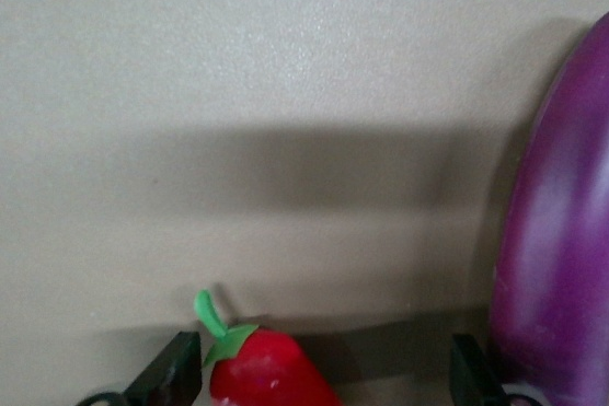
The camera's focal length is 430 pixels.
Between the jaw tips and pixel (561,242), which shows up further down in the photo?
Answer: The jaw tips are further down in the photo.
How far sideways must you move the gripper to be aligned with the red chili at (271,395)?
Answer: For the red chili at (271,395): 15 millimetres left.
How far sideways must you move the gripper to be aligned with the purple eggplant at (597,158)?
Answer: For the purple eggplant at (597,158): 76 millimetres right.
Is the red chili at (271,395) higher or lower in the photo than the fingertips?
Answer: The red chili at (271,395) is lower in the photo.
